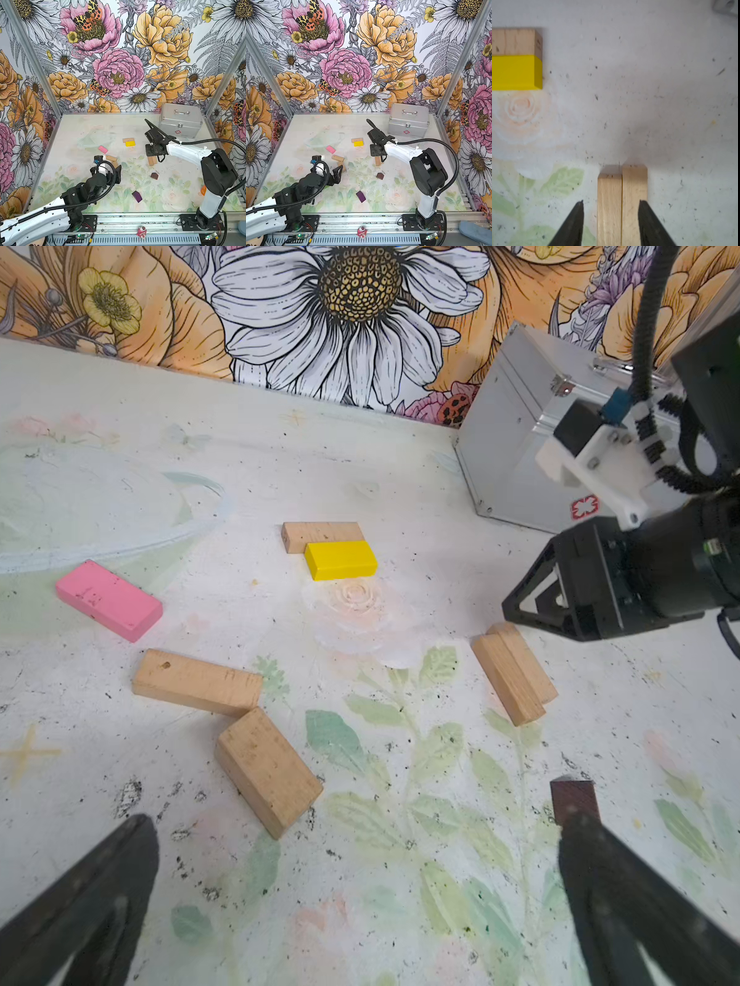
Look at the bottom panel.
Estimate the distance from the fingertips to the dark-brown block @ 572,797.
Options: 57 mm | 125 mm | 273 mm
273 mm
